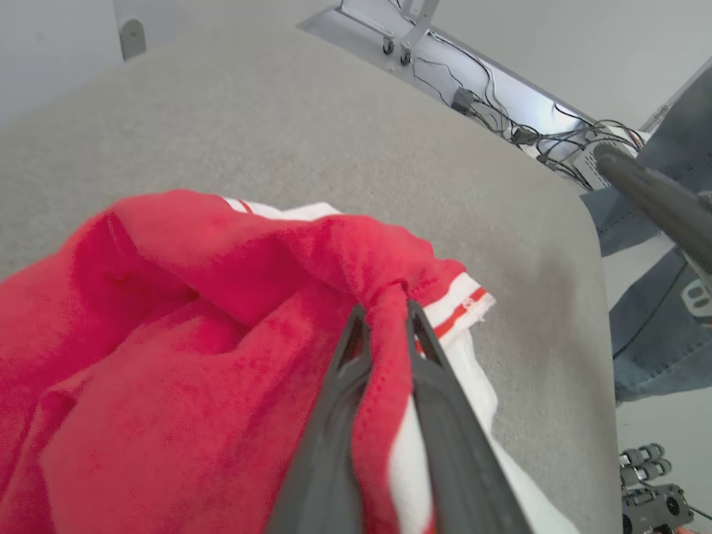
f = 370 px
depth from camera for the spot at pixel column 166, row 182
Round it. Spell it out.
nine inches

Which is closest to the camera between the spot at pixel column 323, row 62 and the spot at pixel column 538, row 382?
the spot at pixel column 538, row 382

camera to the spot at pixel column 294, row 91 distance pls
Round it. Spell it out.
thirteen inches

Estimate the true distance between the spot at pixel column 294, row 91 and the spot at pixel column 323, row 62. Round it. Spell it out.
three inches

Give me the direct distance from the spot at pixel column 538, row 382 to the spot at pixel column 199, row 148. Round it. Spell it out.
eleven inches

How far is it from the spot at pixel column 166, row 182 over to the spot at pixel column 255, row 99? Round it. Spell it out.
five inches

which of the spot at pixel column 592, row 498 and the spot at pixel column 255, row 99 does the camera see from farther away
the spot at pixel column 255, row 99

Range to the spot at pixel column 199, row 148? Round it. Spell it out.
ten inches

